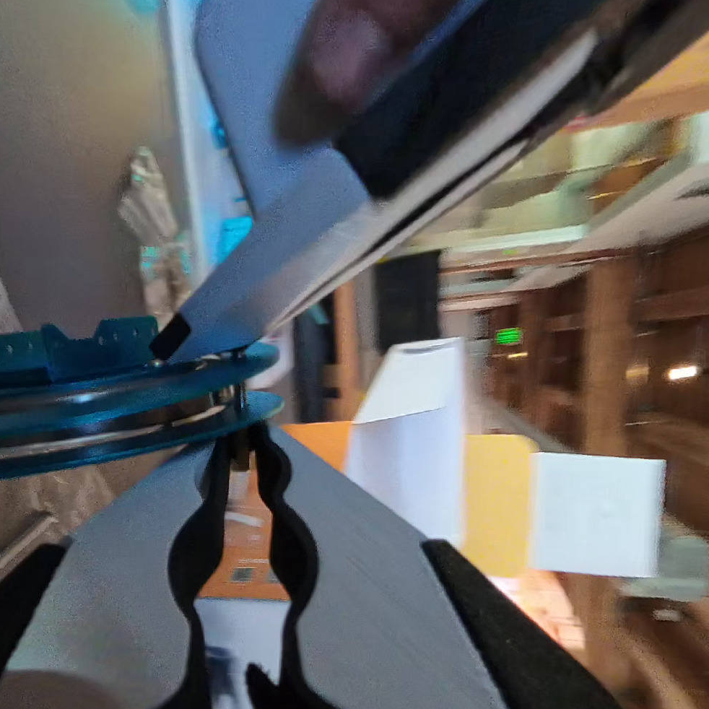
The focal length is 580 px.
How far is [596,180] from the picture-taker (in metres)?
5.490

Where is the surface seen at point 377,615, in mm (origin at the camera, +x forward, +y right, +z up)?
(77, 3, -36)

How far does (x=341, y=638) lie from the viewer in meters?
0.072

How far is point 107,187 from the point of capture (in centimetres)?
30.7

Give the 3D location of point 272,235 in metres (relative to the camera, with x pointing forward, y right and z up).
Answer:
(0.123, -0.018, 0.022)

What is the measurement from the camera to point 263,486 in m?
0.125

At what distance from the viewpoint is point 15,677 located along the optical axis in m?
0.058

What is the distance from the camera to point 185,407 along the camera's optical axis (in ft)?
0.387

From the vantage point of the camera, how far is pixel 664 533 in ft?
14.562

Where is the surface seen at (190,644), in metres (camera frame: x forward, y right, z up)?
(0.067, -0.022, -0.038)

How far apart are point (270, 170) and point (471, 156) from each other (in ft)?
0.127

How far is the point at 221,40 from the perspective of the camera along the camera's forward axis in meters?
0.130

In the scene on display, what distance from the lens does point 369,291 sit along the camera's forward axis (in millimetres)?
1854
